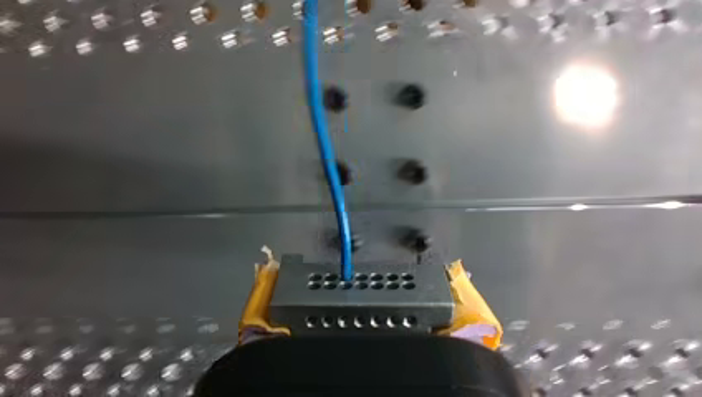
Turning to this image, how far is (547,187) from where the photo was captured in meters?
0.201

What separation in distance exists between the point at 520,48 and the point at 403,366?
0.493 ft

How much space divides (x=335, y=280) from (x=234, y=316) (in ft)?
0.399

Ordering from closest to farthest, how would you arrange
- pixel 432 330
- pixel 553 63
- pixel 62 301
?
pixel 432 330 → pixel 553 63 → pixel 62 301

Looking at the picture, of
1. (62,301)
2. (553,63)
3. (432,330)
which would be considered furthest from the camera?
(62,301)

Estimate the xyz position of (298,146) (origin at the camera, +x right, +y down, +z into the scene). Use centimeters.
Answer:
(-2.2, -2.7, 20.4)

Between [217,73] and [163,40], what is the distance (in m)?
0.024

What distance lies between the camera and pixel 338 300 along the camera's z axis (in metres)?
0.113

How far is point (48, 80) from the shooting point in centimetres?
20.5

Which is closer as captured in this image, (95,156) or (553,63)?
(553,63)

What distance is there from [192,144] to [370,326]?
0.129m

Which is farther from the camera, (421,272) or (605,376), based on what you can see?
(605,376)

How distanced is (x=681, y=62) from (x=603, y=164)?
4.5cm

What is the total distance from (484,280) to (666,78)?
104mm

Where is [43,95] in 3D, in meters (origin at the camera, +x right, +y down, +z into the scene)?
(-0.128, -0.048, 0.206)

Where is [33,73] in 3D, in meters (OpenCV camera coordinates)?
(-0.131, -0.057, 0.204)

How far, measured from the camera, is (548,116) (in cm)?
19.4

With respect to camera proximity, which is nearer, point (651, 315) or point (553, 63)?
point (553, 63)

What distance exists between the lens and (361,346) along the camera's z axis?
0.267ft

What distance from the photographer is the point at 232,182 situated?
21.1cm

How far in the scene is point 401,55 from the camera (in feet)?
0.629

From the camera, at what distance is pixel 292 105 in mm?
200

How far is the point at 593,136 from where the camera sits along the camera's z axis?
7.65 inches
